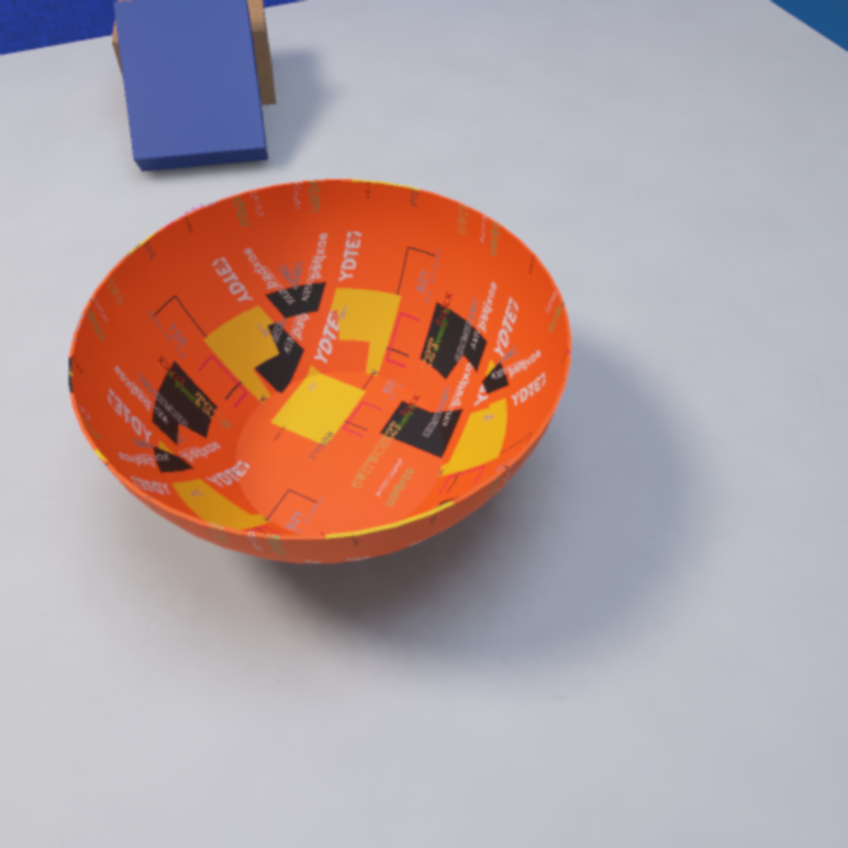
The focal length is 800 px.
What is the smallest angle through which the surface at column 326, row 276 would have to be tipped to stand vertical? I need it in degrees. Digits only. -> 31
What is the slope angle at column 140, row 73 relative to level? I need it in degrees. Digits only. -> 37
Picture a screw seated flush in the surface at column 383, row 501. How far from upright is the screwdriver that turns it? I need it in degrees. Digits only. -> 0
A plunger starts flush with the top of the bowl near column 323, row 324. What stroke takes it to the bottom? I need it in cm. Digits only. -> 10
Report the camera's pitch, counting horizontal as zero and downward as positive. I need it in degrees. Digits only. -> 51
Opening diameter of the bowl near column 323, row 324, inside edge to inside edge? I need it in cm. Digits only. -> 24
